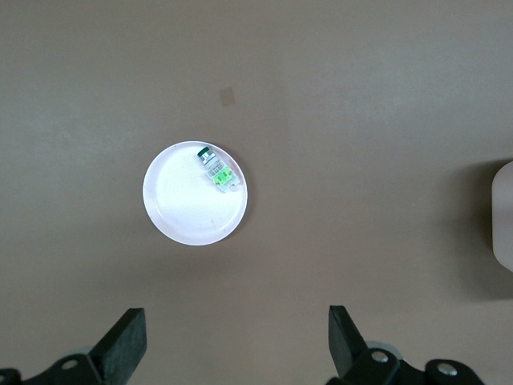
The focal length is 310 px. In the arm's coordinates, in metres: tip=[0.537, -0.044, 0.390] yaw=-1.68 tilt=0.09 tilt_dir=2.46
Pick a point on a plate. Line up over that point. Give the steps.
Plate: at (187, 208)
Spot straight below the gripper: (264, 194)
Error right in the picture ≈ -0.138 m
Error up in the picture ≈ -0.022 m
Picture right, in the arm's axes = (cos(yaw), sin(yaw)) = (cos(-1.68), sin(-1.68)) = (-0.109, -0.994)
Picture up, in the arm's axes = (-sin(yaw), cos(yaw)) = (0.994, -0.109)
Move = error right × picture right + error up × picture up = -0.138 × (-0.109, -0.994) + (-0.022) × (0.994, -0.109) = (-0.007, 0.140) m
Goal = tip + move = (0.537, -0.044) + (-0.007, 0.140) = (0.530, 0.096) m
Length of the move = √((-0.007)² + 0.140²) = 0.140 m
Already lined up (within 0.02 m)? 0.140 ≥ 0.02, so no
